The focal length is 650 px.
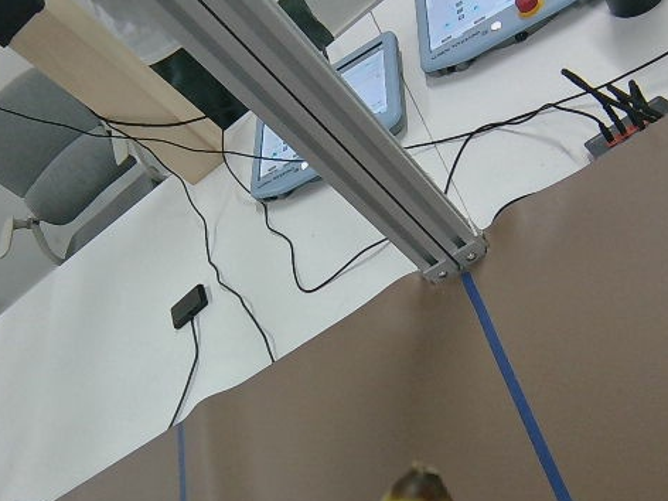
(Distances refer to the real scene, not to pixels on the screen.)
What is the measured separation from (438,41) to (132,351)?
71.8cm

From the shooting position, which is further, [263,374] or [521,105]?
[521,105]

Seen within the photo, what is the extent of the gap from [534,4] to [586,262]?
46.7cm

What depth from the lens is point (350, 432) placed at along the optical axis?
24.65 inches

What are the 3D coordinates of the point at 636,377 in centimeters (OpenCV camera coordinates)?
(22.9, 9.6, 48.7)

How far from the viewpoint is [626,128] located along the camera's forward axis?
2.280ft

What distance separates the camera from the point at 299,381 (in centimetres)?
70.1

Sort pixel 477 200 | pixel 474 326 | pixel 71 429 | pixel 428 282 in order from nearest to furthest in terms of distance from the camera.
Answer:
pixel 474 326, pixel 428 282, pixel 477 200, pixel 71 429

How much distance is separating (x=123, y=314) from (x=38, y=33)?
1.625 feet

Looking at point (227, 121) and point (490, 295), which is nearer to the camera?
point (490, 295)

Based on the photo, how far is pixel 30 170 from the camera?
2.255m

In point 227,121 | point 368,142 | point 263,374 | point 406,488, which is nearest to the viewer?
point 406,488

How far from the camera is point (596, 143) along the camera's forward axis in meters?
0.724

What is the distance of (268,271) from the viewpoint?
1.011 metres

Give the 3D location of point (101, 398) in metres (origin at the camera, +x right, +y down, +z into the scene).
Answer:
(-0.401, 0.255, 1.122)

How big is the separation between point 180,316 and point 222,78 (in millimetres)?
689

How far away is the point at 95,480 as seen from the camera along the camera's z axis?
32.97 inches

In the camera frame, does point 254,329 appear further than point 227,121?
No

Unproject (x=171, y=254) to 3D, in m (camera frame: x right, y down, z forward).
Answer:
(-0.300, 0.007, 1.217)

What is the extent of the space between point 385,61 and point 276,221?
30.6 cm

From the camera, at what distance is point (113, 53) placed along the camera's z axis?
3.694 feet

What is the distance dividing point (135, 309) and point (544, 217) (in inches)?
32.39

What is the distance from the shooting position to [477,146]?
86.7cm
